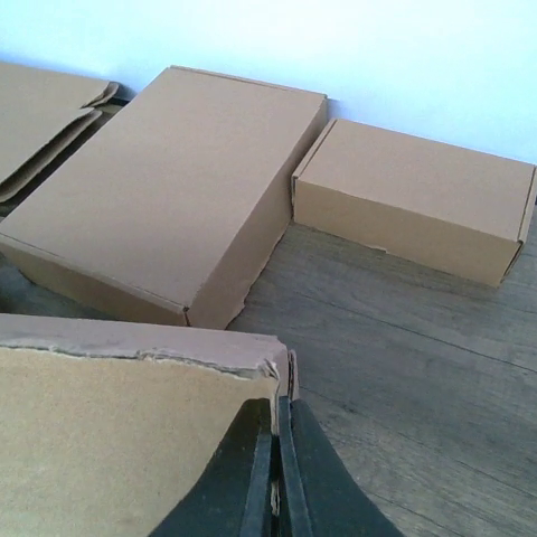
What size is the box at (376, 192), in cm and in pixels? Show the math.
Physical span ≈ 18.1 cm
Opposite edges: (294, 173), (527, 228)
Span in the image = √((527 − 294)² + (228 − 173)²) = 239 px
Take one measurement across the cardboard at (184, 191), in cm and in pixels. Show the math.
Physical span ≈ 19.5 cm
Opposite edges: (82, 148), (282, 233)
Span in the image = √((282 − 82)² + (233 − 148)²) = 217 px
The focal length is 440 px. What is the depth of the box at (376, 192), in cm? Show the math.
Depth = focal length × physical span / span in the image = 440 × 18.1 / 239 = 33.3 cm
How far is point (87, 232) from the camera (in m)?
0.330
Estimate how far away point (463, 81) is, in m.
0.379
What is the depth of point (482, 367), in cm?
30.9
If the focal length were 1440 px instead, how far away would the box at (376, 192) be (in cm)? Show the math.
Depth = focal length × physical span / span in the image = 1440 × 18.1 / 239 = 109.1 cm
